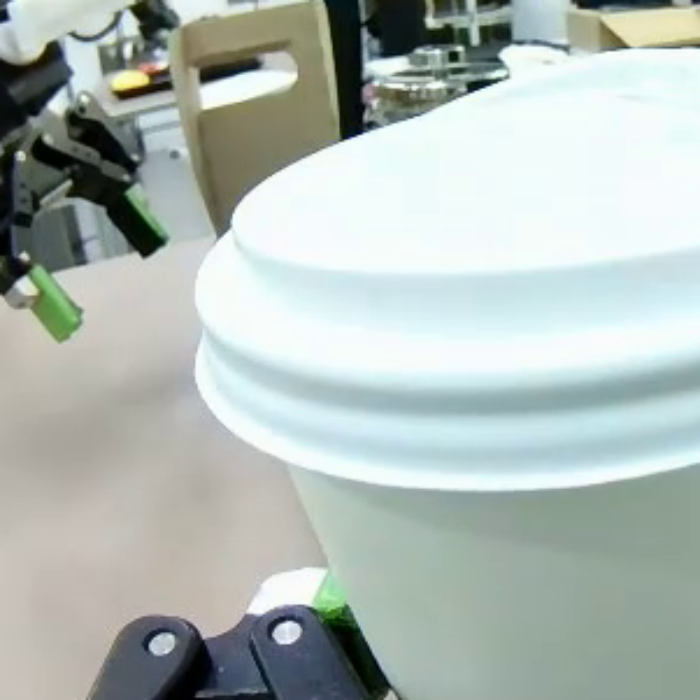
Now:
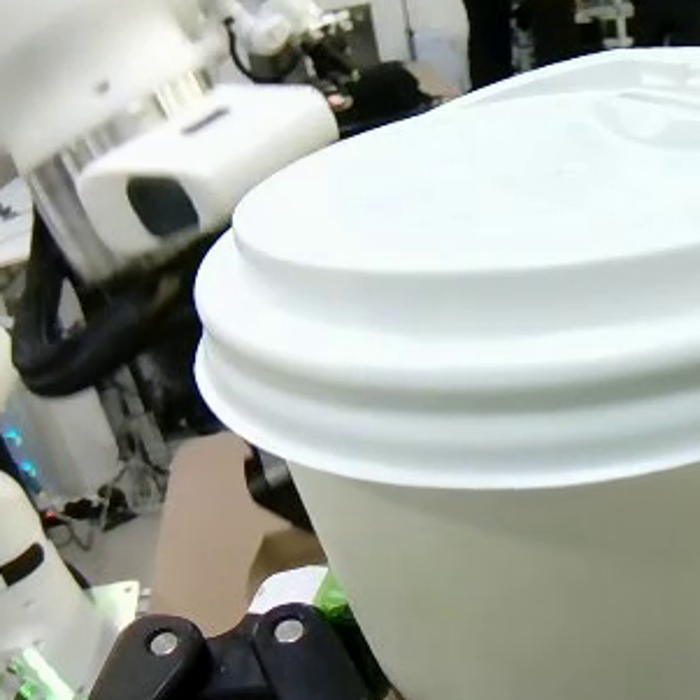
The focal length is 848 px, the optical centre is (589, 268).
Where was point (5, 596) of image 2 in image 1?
out of view
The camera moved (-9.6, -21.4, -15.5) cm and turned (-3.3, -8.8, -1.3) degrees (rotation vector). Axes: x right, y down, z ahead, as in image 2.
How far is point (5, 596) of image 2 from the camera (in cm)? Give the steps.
Same point in image 1: out of view, so can't triangulate
Estimated depth ≈ 64.3 cm
